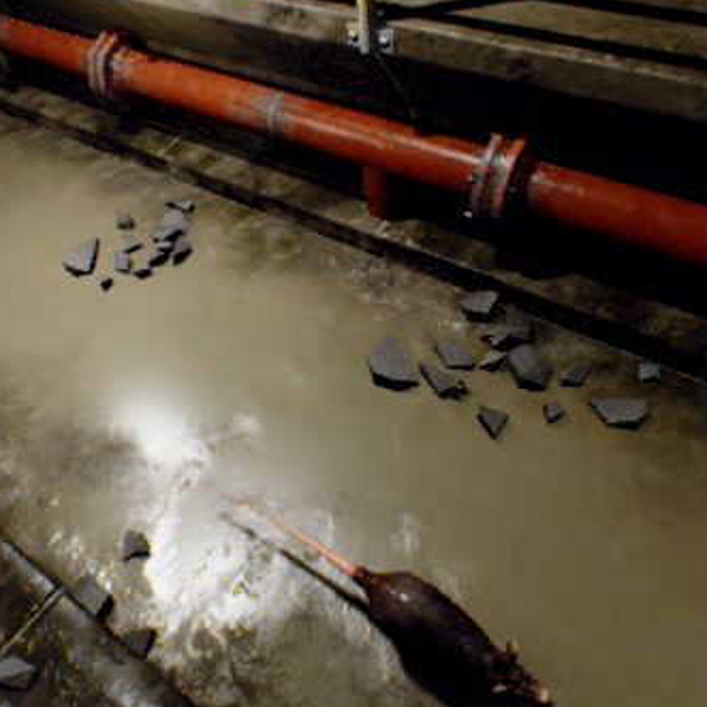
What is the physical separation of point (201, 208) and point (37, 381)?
1091 millimetres

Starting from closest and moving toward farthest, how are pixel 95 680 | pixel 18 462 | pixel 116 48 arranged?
pixel 95 680 < pixel 18 462 < pixel 116 48

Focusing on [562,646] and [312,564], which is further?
[312,564]

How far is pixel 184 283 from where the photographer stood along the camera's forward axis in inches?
112

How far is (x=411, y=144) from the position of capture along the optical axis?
2.44m

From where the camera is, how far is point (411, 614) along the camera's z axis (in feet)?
5.62

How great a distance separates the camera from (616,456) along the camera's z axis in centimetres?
221

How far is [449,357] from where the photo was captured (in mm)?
2447

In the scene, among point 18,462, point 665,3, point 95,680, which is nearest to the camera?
point 95,680

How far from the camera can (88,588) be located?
2.03 metres

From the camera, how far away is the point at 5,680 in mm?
1765

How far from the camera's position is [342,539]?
6.93 feet

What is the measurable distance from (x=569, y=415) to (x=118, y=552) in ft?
4.90

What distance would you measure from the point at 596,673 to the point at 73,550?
1.53 metres

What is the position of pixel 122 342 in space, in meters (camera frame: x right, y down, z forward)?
(-0.92, -0.06, 2.66)

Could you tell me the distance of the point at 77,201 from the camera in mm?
3263

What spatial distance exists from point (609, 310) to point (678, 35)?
2.96 ft

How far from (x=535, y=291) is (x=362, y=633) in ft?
4.21

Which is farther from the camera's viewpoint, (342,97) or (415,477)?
(342,97)

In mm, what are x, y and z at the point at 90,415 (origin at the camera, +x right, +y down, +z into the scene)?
(-958, 211, 2463)

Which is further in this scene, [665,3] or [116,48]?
[116,48]

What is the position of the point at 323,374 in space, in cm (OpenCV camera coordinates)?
(-12, 6, 249)

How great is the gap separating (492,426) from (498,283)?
0.58m
